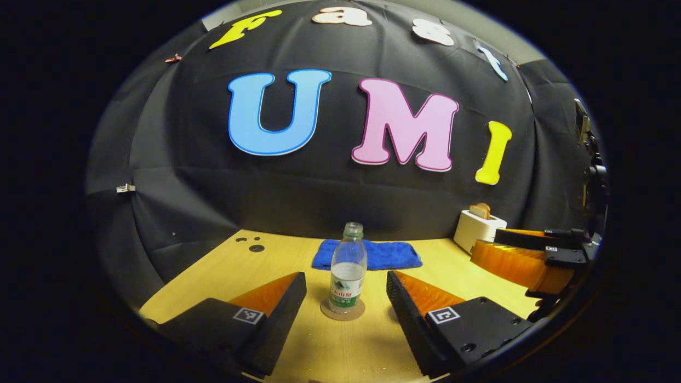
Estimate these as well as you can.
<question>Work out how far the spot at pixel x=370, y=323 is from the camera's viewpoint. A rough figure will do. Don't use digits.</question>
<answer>Twenty-five centimetres.</answer>
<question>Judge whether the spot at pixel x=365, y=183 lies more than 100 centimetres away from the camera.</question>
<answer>No.</answer>
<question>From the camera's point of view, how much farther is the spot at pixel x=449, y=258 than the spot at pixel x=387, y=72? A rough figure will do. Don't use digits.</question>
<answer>Eight centimetres.</answer>
